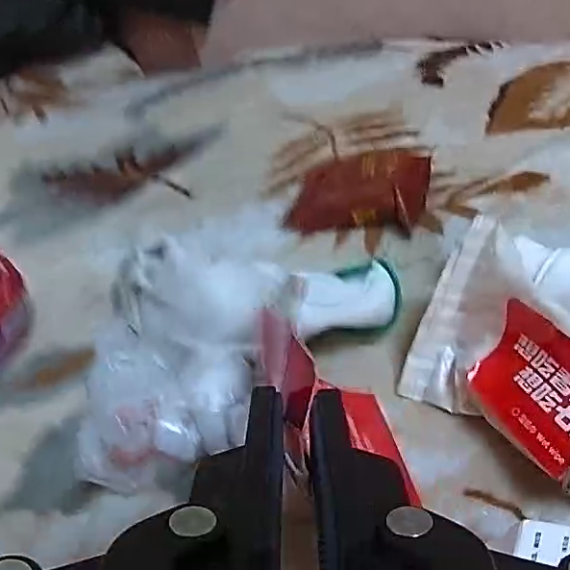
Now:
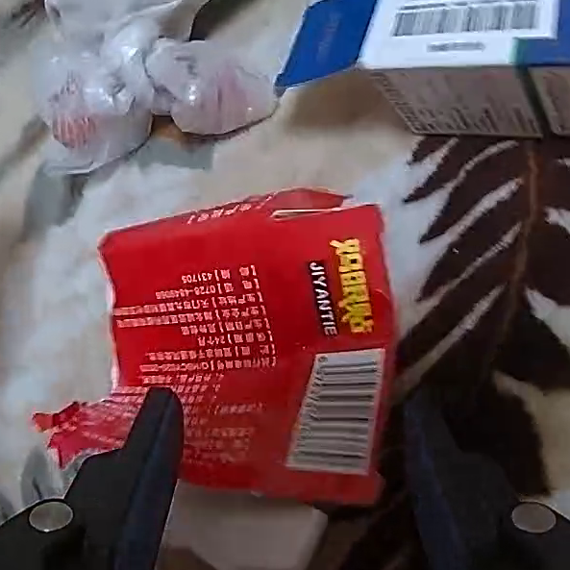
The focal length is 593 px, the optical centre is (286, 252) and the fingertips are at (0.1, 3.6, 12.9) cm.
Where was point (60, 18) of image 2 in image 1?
[139, 299]
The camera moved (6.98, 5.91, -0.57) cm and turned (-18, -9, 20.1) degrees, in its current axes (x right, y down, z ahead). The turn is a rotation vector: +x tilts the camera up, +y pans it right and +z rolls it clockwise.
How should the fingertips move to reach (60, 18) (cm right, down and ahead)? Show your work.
In image 1: (139, 299)
Lens distortion: too large to triangulate
Depth: about 21.3 cm
Right of the camera: about -9.1 cm
Down from the camera: about -9.4 cm
Offset = (right, down, depth) - fingertips = (-9.1, -9.4, 21.3) - (0.1, 3.6, 12.9) = (-9.2, -13.0, 8.4) cm
Between the fingers? no
